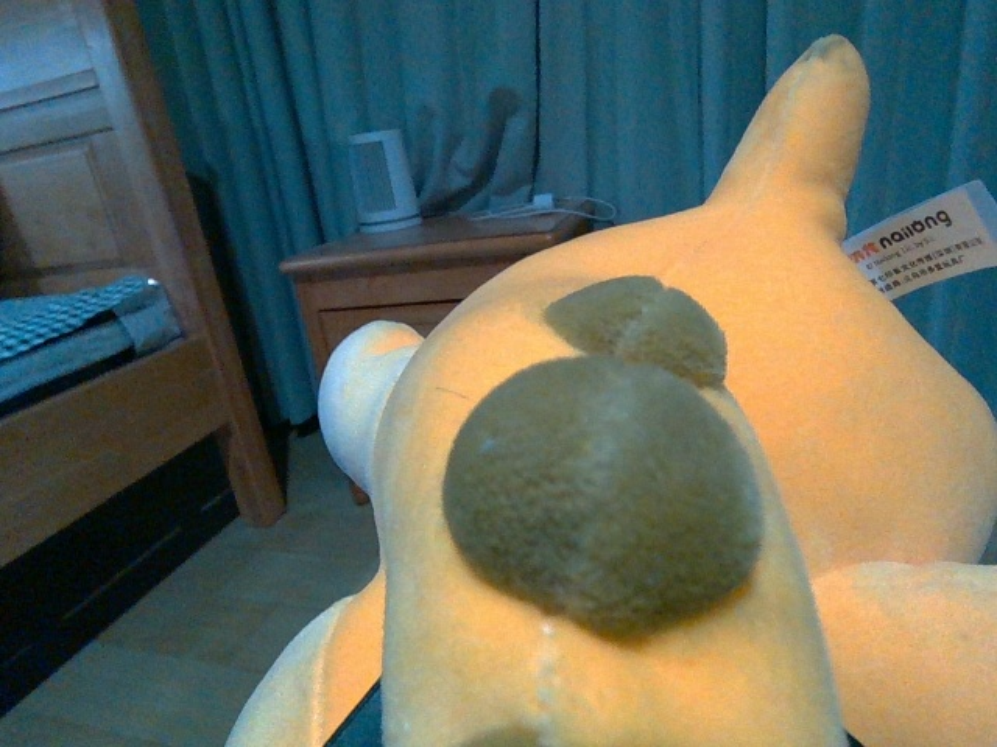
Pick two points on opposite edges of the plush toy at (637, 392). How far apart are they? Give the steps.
Actual span ~ 16.0 cm
Opposite edges: (320, 392), (974, 392)
Span in pixels = 974 - 320 = 654 px
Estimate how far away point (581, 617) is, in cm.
6.2
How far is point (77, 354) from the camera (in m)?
0.92
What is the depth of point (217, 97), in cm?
122.7
